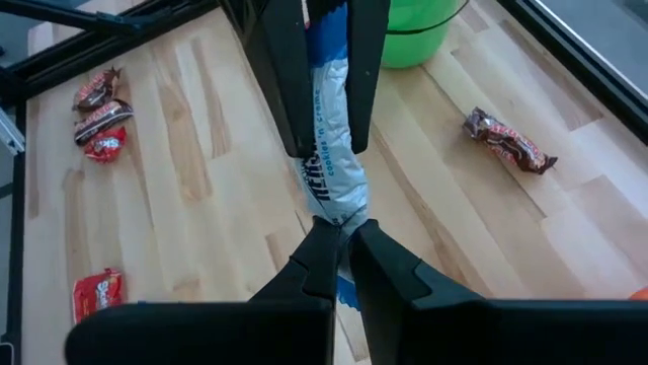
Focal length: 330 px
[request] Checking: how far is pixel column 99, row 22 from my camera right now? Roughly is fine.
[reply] 51 centimeters
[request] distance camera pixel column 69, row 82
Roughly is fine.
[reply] 56 centimeters
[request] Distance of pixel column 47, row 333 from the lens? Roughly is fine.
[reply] 38 centimeters
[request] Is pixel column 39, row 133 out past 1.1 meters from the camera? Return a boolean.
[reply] false
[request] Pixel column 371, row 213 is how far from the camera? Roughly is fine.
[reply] 36 centimeters
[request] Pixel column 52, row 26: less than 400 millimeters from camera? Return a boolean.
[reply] false
